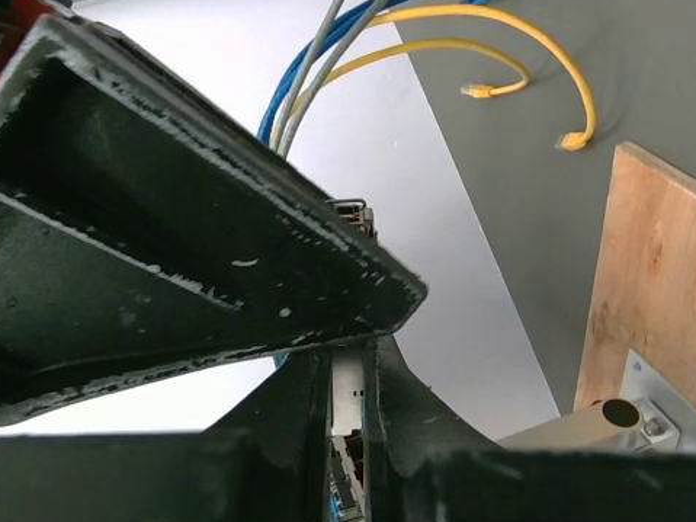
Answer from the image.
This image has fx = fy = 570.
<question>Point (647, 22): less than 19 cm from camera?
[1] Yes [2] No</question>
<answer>2</answer>
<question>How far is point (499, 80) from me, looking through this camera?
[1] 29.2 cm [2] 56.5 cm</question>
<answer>2</answer>
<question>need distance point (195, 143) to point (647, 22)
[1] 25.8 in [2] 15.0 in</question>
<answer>2</answer>
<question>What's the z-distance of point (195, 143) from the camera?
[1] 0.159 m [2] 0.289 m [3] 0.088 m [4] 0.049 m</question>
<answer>3</answer>
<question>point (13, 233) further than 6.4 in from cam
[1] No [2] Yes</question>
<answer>1</answer>
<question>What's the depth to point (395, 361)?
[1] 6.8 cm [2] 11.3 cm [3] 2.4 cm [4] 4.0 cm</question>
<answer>2</answer>
